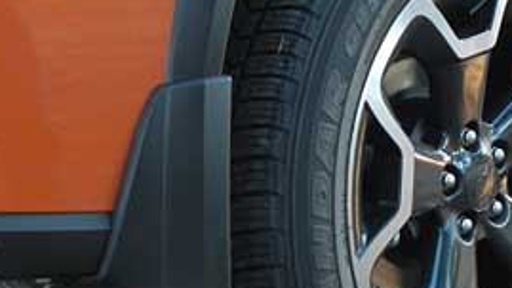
Q1. How far is the wheel rim lip from where the picture was taken? No need to be exact.
A1. About 1.6 meters.

Q2. What's the distance to the alloy wheel at column 474, row 185 from the camera position? No need to be exact.
A2. About 1.7 meters.

Q3. Of the wheel center cap and the spot at pixel column 117, row 149, which sits deeper in the scene?
A3. The wheel center cap.

Q4. How far off is the black and silver wheel at column 419, row 182 from whoever took this picture? No need to be exact.
A4. About 1.6 meters.

Q5. Any idea how far the wheel center cap at column 478, row 180 is from the tire sidewall at column 326, row 195? No need to be exact.
A5. About 0.2 meters.

